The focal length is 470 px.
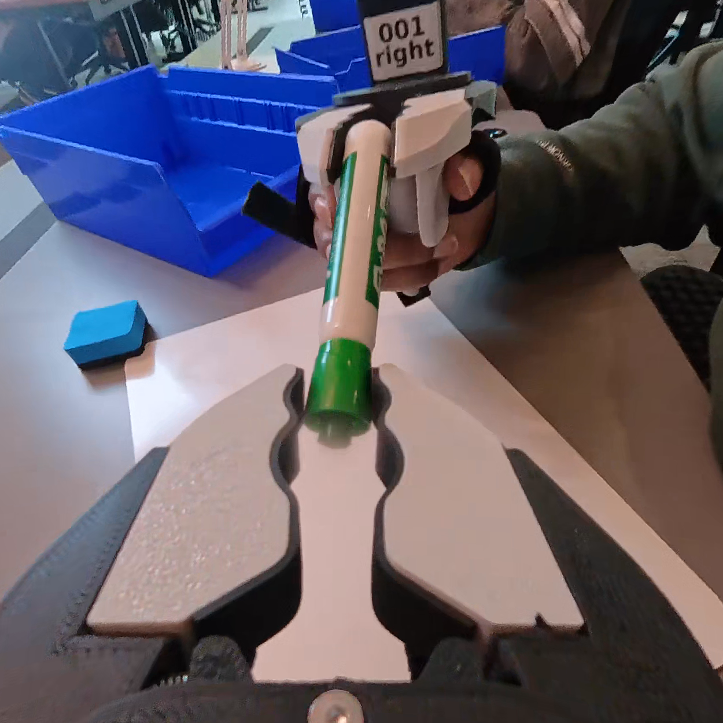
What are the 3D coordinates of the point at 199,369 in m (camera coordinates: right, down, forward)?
(-0.116, 0.008, 0.327)

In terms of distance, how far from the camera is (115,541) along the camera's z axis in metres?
0.070

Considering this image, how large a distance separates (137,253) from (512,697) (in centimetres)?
50.0

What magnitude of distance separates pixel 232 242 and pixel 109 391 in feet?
0.552

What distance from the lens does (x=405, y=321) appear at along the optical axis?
35.1 cm

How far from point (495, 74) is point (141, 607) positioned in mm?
882

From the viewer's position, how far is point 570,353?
0.314 m

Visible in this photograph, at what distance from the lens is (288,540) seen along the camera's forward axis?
2.84 inches

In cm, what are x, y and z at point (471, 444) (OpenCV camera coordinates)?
(2.2, 1.8, 9.6)

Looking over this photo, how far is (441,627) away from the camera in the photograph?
0.064 meters

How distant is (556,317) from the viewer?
0.342m

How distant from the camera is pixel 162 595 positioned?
6.2 cm

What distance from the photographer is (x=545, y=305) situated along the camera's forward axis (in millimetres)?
353

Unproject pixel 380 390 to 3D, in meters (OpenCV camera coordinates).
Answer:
(0.005, 0.008, 0.118)

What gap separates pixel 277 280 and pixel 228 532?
1.152 ft

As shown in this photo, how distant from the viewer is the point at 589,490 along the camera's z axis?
0.239m
